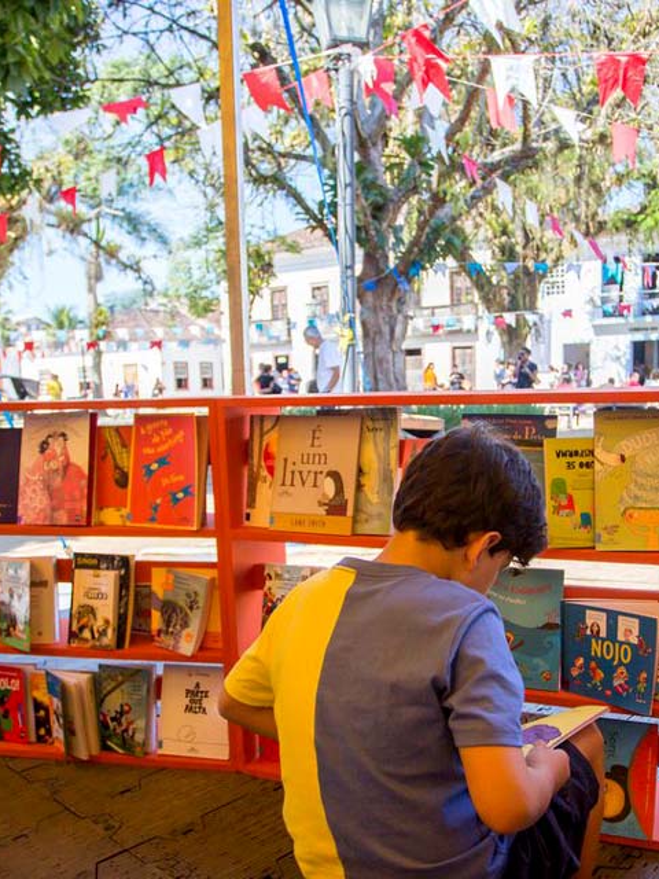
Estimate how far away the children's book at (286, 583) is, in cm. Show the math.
Edges: (262, 626), (324, 567)
Physical size ~ 25.9 cm
Apparent size = sqrt((324 - 262)**2 + (626 - 567)**2) = 86 px
Focal length ~ 800 px
Depth = focal length * physical size / apparent size = 800 * 25.9 / 86 = 240.9 cm
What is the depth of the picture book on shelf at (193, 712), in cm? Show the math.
Edges: (191, 664), (191, 758)
Physical size ~ 30.2 cm
Apparent size = 758 - 664 = 94 px
Depth = focal length * physical size / apparent size = 800 * 30.2 / 94 = 257.0 cm
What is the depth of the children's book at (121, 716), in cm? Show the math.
Edges: (125, 665), (125, 754)
Physical size ~ 29.0 cm
Apparent size = 754 - 665 = 89 px
Depth = focal length * physical size / apparent size = 800 * 29.0 / 89 = 260.7 cm
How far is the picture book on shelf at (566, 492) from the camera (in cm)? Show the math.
Edges: (569, 437), (569, 548)
Physical size ~ 28.9 cm
Apparent size = 548 - 437 = 111 px
Depth = focal length * physical size / apparent size = 800 * 28.9 / 111 = 208.3 cm
